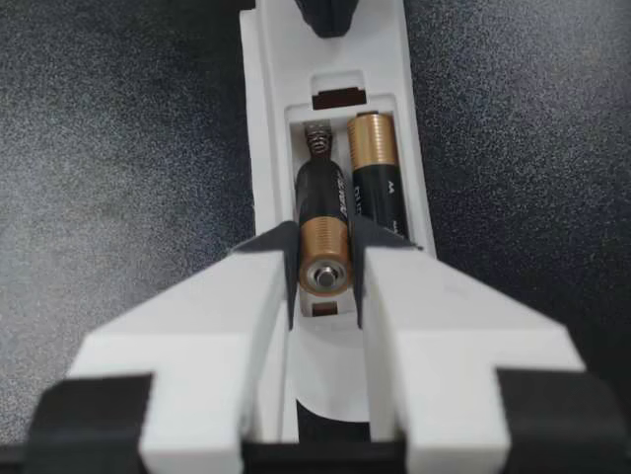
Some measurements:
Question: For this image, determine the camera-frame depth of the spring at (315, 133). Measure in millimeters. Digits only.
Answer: 184

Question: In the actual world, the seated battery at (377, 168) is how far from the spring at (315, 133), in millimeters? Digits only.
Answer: 22

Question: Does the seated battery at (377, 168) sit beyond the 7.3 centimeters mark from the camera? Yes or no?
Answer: Yes.

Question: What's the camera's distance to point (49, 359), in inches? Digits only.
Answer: 7.6

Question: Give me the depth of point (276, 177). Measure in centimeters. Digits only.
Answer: 18.0

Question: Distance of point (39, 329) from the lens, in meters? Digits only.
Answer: 0.195

